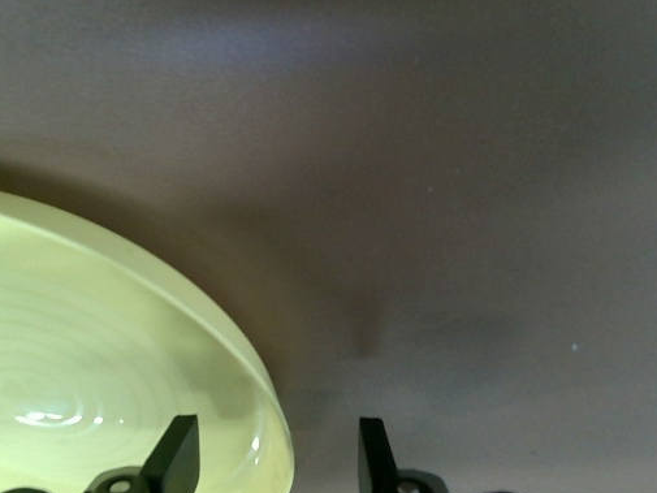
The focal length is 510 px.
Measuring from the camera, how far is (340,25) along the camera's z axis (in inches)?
4.07

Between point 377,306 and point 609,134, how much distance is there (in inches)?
2.83

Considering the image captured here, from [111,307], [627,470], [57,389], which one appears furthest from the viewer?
[627,470]

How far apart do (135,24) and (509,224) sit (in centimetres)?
9.8

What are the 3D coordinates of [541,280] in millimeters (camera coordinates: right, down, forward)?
(58, 9, 139)

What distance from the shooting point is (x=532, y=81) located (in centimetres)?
10.9

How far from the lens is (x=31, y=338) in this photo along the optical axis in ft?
0.50

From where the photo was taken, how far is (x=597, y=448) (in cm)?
18.2

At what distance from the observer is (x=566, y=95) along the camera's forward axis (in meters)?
0.11

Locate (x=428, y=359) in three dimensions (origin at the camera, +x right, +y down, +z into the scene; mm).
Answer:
(31, 36, 158)

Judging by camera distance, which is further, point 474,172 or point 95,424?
point 95,424

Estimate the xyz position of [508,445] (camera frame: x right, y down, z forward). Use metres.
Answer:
(0.065, 0.072, 0.182)

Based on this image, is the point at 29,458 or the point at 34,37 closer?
the point at 34,37

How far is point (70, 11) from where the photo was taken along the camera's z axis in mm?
102

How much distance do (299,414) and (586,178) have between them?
0.12 meters

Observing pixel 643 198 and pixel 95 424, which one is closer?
pixel 643 198

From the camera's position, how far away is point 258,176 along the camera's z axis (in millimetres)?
123

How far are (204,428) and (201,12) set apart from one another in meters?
0.14

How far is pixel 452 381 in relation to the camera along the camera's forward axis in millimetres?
163

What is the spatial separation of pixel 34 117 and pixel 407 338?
116 millimetres

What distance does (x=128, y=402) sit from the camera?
0.557ft

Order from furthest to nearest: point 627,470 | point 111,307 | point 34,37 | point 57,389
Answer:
point 627,470 > point 57,389 > point 111,307 > point 34,37
